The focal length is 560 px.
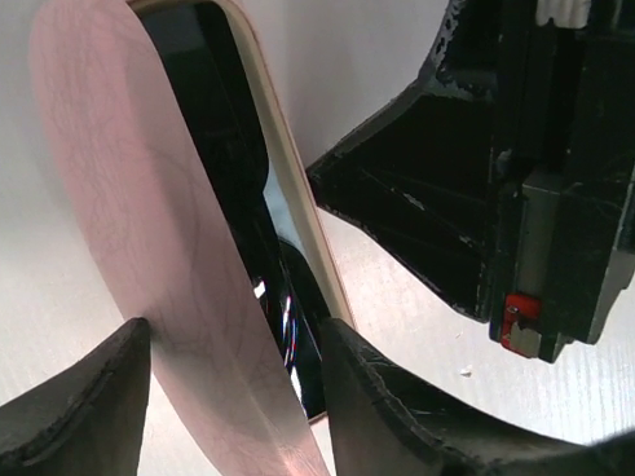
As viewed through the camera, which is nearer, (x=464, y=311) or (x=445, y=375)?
(x=464, y=311)

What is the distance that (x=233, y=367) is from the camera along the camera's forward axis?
0.135 metres

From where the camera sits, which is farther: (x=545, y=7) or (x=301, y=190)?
(x=301, y=190)

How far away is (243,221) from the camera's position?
0.174 metres

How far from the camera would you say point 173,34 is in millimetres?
165

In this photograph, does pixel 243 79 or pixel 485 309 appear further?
pixel 243 79

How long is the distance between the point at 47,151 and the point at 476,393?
0.202m

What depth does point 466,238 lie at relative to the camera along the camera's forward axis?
152 millimetres

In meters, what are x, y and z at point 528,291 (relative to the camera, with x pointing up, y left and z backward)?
(-0.012, -0.046, -0.129)

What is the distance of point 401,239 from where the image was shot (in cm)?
16.9

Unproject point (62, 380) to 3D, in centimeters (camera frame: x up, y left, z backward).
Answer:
(-2.5, 4.5, -9.3)

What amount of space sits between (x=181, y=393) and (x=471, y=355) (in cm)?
14.0

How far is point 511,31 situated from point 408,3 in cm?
10.7

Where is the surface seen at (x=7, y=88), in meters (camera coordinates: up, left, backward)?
(0.049, 0.100, -0.171)

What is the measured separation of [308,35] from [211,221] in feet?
0.313

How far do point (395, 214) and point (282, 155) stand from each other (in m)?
0.042

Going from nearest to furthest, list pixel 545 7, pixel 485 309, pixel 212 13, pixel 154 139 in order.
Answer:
pixel 545 7 < pixel 154 139 < pixel 485 309 < pixel 212 13

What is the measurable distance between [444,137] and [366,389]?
7.0cm

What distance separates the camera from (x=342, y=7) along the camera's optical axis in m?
0.195

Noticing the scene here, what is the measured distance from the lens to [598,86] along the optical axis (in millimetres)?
92

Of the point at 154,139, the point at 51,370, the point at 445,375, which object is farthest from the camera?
the point at 445,375

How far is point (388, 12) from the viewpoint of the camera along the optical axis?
0.655 ft

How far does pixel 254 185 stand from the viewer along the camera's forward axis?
177 millimetres
